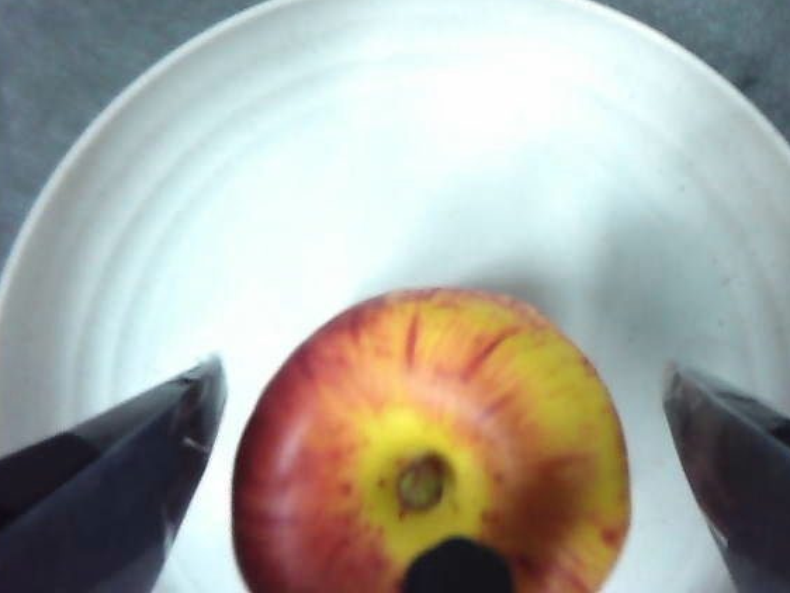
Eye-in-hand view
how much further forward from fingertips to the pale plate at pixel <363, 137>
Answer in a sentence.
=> Projected onto the approach axis, the distance from the fingertips to the pale plate at pixel <363, 137> comes to 5.8 cm.
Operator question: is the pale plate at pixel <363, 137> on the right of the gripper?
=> no
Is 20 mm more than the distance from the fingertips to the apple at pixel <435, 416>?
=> no
